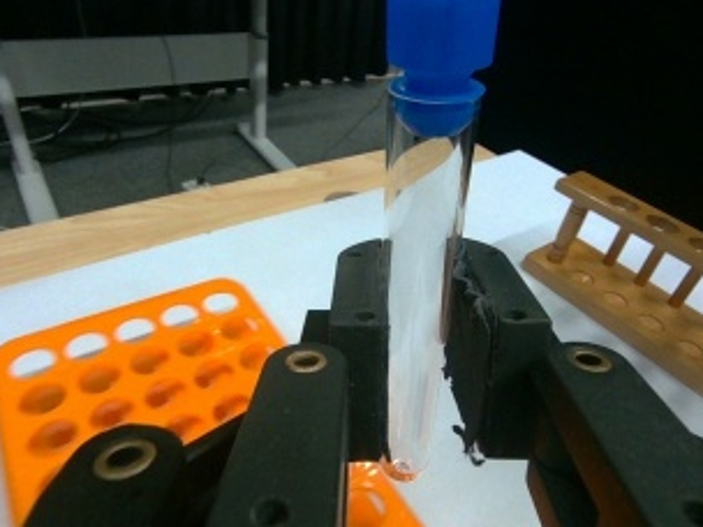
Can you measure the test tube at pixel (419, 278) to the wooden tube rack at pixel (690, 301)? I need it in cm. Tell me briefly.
41.7 cm or so.
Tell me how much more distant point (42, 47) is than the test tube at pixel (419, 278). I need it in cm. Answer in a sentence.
Point (42, 47) is 131.0 cm farther back.
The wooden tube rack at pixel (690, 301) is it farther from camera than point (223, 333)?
yes
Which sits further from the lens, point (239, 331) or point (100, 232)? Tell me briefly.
Point (100, 232), I'd say.
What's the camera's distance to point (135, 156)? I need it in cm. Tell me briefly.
Close to 173.1 cm.
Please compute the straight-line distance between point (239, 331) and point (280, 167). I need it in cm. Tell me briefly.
Approximately 151.5 cm.
